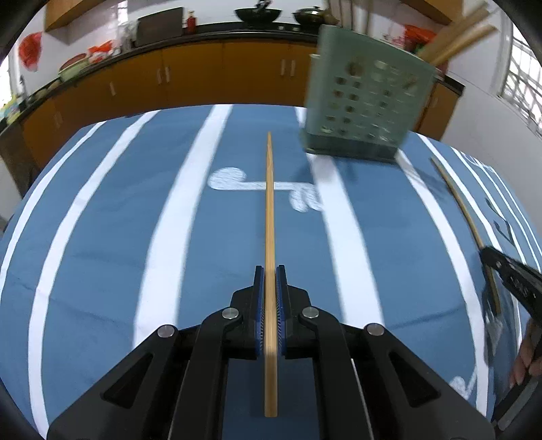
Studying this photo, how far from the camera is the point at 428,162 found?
0.855 ft

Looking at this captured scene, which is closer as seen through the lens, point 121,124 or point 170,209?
point 170,209

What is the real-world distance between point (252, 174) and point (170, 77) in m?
1.281

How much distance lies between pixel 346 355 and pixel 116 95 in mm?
1646

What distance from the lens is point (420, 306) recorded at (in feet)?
0.393

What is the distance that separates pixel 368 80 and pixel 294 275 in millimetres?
189

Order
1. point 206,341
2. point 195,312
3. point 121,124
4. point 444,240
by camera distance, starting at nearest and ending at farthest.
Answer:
point 206,341, point 195,312, point 444,240, point 121,124

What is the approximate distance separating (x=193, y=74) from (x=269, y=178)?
1.252 m

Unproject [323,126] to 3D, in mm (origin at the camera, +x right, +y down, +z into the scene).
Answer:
(57, -99, 203)

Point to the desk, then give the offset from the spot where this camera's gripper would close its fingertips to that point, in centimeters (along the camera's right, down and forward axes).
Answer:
(101, 237), offset (-14.5, -2.0, 0.6)

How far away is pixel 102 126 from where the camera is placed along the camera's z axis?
0.271m

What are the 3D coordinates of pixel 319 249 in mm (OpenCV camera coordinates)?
(36, 22, 148)

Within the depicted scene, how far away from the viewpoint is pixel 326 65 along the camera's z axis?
0.479ft

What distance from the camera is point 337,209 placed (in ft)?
0.575

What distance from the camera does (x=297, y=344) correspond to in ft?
0.203

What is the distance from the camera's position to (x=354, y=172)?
8.33 inches

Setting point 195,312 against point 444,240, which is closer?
point 195,312

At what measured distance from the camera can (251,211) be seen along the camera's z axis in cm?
16.6
